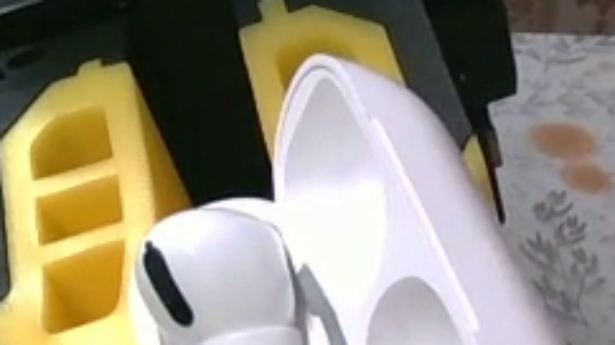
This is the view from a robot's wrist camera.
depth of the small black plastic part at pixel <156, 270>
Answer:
9.9 centimeters
